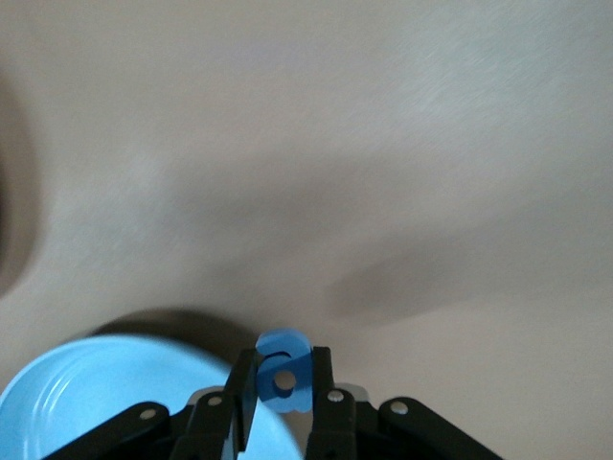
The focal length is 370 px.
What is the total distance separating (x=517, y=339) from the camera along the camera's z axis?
20.3 centimetres

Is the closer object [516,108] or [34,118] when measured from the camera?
[516,108]

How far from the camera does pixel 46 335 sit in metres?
0.236

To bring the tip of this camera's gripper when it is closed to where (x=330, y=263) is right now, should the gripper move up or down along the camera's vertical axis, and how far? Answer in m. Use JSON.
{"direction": "up", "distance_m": 0.042}

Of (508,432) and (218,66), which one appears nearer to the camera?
(218,66)

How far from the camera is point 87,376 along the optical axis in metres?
0.229

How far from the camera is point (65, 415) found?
239 millimetres

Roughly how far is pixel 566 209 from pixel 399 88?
0.104m

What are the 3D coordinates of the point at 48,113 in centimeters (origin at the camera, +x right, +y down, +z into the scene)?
(-14.5, -6.6, 20.5)

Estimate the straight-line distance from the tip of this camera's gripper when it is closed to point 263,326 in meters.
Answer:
0.056

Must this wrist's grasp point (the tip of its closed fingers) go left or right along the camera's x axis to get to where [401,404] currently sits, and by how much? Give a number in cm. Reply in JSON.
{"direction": "right", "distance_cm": 3.8}

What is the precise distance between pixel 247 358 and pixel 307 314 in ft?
0.227

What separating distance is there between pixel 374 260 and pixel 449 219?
0.045 meters

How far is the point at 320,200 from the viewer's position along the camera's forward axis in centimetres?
19.9

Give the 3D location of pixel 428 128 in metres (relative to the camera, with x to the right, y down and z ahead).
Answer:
(0.060, -0.051, 0.185)

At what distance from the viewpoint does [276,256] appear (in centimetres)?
20.8

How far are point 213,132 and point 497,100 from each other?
5.68 inches

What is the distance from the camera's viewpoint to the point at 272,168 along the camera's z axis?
198mm

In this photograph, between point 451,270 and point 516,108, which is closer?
point 516,108

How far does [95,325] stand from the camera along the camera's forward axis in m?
0.230

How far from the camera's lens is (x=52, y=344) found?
0.237m

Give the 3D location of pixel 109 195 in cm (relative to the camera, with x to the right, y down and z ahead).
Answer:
(-11.4, -2.0, 21.1)

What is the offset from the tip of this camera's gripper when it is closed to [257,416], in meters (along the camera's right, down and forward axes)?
(-0.019, 0.048, 0.052)

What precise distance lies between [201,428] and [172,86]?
0.547ft

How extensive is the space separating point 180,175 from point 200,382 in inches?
4.75
